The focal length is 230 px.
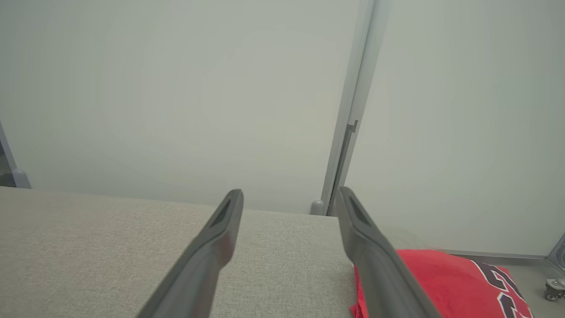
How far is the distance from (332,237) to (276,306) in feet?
0.522

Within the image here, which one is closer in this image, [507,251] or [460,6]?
[460,6]

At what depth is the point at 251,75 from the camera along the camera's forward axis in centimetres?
59.8

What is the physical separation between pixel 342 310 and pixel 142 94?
2.159ft

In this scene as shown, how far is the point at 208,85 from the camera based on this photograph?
605 mm

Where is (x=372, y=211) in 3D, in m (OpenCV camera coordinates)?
(0.292, 0.170, 0.733)

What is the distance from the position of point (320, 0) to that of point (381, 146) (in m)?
0.401

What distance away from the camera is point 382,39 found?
573 millimetres

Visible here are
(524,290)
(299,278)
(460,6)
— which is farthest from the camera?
(524,290)

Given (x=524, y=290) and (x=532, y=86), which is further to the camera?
(x=524, y=290)

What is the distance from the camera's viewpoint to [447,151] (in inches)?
26.20

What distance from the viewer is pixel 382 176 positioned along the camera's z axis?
69.3 cm

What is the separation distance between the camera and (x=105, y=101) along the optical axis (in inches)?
24.23

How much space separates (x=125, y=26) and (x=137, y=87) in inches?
5.47

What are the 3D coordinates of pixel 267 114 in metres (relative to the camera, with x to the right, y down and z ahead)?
(-0.040, -0.118, 0.630)

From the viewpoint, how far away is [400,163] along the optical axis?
0.680 m

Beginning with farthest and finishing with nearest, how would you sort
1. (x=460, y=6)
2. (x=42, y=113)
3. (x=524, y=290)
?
(x=524, y=290), (x=42, y=113), (x=460, y=6)

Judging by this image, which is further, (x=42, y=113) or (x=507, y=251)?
(x=507, y=251)

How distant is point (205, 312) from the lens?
6.6 cm

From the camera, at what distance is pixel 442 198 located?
0.721m

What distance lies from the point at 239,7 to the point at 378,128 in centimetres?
46.2

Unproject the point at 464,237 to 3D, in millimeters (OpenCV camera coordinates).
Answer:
(648, 278, 780)

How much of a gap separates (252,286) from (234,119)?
0.463 metres
